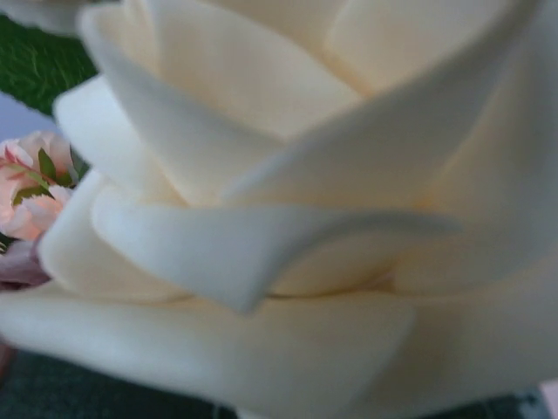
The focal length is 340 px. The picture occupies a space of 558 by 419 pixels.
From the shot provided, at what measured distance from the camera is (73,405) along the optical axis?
0.028 m

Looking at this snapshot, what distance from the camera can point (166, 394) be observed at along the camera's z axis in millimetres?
29

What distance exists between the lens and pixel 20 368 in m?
0.032

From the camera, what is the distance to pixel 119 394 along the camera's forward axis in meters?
0.029
